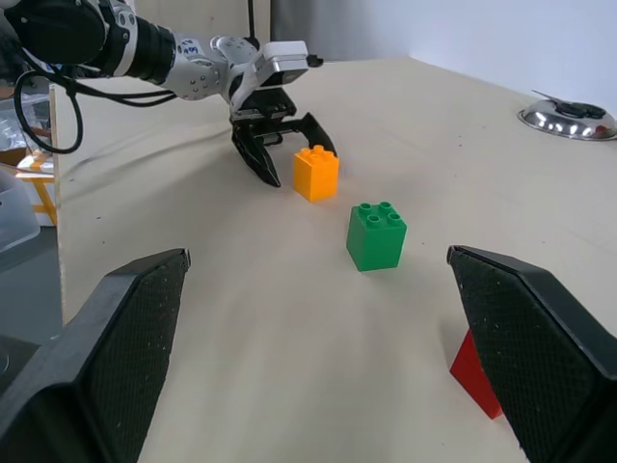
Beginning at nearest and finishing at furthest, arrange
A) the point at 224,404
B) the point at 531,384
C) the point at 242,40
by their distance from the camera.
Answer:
1. the point at 531,384
2. the point at 224,404
3. the point at 242,40

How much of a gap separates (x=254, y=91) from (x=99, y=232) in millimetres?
193

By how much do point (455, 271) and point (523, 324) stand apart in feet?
0.11

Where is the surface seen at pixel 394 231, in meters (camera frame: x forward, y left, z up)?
(0.264, -0.065, -0.002)

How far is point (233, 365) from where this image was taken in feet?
0.71

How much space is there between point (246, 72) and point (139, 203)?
161 mm

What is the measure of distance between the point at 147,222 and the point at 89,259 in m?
0.06

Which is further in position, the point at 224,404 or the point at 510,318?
the point at 224,404

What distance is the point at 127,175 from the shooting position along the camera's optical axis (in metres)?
0.39

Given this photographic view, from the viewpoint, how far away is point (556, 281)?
0.238ft

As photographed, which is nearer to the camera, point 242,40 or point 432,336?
point 432,336

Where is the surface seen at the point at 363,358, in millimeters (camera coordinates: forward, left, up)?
(222, -37, -76)

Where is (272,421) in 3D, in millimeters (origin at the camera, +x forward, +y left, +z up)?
(190, 14, -97)

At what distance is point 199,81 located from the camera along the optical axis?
0.39 metres

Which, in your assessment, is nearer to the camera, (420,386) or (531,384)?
(531,384)

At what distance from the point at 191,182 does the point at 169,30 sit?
0.486ft

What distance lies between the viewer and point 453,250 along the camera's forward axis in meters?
0.10

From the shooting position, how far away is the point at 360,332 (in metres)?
0.24

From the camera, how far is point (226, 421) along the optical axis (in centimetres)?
18.9

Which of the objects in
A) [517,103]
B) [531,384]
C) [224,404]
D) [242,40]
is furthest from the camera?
[517,103]

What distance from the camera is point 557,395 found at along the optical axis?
0.204ft

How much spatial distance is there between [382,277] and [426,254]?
5.0 centimetres

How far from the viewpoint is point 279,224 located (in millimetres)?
331
